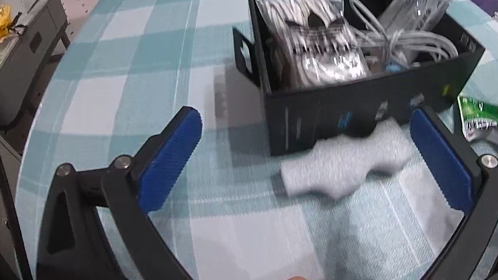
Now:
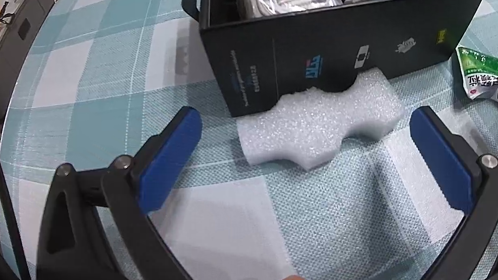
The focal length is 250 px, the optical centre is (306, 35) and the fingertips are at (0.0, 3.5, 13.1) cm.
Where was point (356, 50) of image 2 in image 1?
[378, 106]
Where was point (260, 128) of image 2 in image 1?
[301, 167]
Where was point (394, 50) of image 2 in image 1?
[407, 104]
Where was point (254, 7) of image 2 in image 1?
[301, 73]
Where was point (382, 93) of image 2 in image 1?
[396, 138]
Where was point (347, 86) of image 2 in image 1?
[369, 133]
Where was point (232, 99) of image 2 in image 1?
[277, 144]
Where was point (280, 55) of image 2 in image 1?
[321, 112]
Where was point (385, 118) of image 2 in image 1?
[399, 158]
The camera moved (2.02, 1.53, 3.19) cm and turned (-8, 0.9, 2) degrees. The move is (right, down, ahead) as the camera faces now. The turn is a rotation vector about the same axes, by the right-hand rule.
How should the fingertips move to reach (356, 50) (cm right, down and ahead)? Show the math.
Match in image 1: (378, 106)
Lens distortion: too large to triangulate
Depth ≈ 13.2 cm
Right of the camera = (x - centre x) × depth / focal length = (356 - 306) × 13.2 / 250 = 2.6 cm
Down from the camera = (y - centre y) × depth / focal length = (50 - 35) × 13.2 / 250 = 0.8 cm
From the fingertips = (right, down, depth) - fingertips = (2.6, 0.8, 13.2) - (0.0, 3.5, 13.1) = (2.6, -2.7, 0.1) cm
Between the fingers? no
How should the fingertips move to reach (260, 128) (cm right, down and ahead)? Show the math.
Match in image 1: (301, 167)
Lens distortion: too large to triangulate
Depth ≈ 11.7 cm
Right of the camera ≈ -2.3 cm
Down from the camera ≈ 4.6 cm
From the fingertips = (right, down, depth) - fingertips = (-2.3, 4.6, 11.7) - (0.0, 3.5, 13.1) = (-2.3, 1.1, -1.4) cm
Between the fingers? maybe
